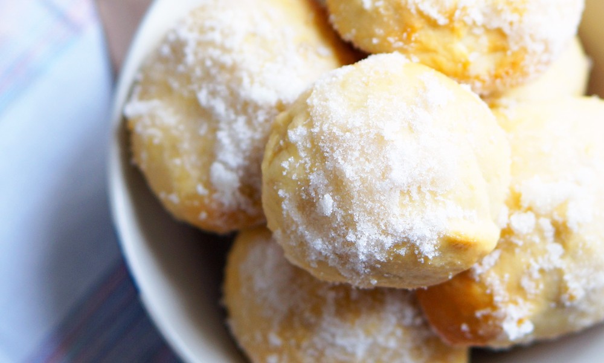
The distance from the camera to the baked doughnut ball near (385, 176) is 17.5 cm.
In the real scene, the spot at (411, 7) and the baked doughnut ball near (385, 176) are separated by 4.4 cm, point to point.
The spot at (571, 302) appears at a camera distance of 19.6 cm.
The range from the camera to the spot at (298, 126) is 18.3 cm.
